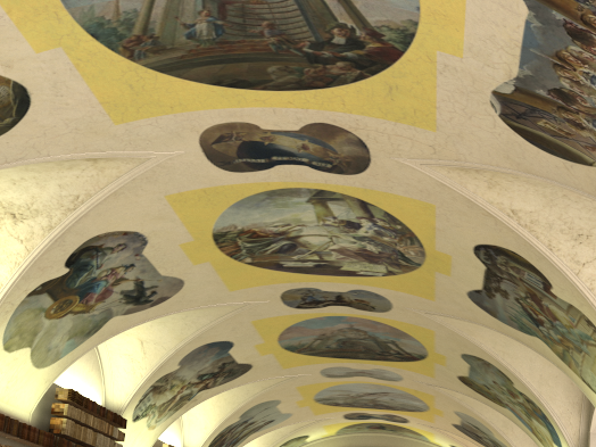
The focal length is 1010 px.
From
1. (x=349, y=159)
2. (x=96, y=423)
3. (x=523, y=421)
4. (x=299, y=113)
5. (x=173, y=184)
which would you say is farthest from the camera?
(x=523, y=421)

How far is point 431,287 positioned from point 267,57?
8.46m

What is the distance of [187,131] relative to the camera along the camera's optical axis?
14.1 metres

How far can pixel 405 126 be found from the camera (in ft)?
43.1

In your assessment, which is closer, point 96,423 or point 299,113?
point 299,113

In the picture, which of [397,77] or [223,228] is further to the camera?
[223,228]

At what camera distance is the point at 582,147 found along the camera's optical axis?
11255mm

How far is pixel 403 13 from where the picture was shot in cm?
1062

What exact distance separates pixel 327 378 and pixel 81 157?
17.2 meters

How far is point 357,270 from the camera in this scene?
1968 cm

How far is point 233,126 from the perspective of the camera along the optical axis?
14.0m

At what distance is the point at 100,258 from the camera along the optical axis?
56.8 feet

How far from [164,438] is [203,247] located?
40.5 ft

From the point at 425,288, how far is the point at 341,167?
17.8 feet

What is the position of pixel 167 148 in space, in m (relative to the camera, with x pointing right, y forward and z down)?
(-1.85, 14.48, -1.05)

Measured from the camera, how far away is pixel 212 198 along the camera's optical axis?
1633 centimetres

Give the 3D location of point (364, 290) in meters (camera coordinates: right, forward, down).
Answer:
(1.38, 20.97, 1.40)

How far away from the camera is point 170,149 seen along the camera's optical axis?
14.5 m

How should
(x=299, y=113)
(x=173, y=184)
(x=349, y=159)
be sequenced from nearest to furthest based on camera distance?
(x=299, y=113)
(x=349, y=159)
(x=173, y=184)

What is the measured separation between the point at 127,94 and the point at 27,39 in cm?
178

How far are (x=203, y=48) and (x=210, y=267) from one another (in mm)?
7907

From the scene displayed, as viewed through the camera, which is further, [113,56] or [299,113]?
[299,113]

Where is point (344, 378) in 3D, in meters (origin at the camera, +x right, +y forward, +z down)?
(1.39, 30.03, 4.64)
